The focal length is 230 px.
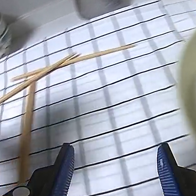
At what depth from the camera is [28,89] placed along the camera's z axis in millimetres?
395

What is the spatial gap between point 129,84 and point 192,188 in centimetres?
25.9

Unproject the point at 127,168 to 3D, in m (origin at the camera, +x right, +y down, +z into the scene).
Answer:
(0.034, 0.083, 0.254)

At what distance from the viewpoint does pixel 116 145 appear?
0.914 ft

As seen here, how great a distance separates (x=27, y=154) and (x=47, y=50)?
8.25 inches

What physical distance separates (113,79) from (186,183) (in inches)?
10.72

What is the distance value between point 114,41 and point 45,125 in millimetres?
190

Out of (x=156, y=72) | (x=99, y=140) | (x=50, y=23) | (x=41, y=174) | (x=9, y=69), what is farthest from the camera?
(x=50, y=23)

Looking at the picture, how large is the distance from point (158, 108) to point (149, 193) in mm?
114

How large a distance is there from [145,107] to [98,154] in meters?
0.088

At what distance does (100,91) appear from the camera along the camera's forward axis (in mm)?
340

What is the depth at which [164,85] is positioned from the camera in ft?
1.012

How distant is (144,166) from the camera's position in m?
0.249

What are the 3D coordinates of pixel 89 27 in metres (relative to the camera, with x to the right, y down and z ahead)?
(-0.017, -0.136, 0.423)

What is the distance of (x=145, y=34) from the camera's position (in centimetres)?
38.7

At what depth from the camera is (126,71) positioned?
34.6 centimetres

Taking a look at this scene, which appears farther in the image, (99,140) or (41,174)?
(99,140)

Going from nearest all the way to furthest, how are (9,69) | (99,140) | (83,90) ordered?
(99,140), (83,90), (9,69)

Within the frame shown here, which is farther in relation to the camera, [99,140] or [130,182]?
[99,140]

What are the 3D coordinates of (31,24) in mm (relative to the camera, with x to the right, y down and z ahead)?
(-168, -183, 530)

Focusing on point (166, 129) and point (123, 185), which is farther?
point (166, 129)

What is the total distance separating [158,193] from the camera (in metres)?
0.224

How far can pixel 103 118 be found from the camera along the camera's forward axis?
31.0 cm
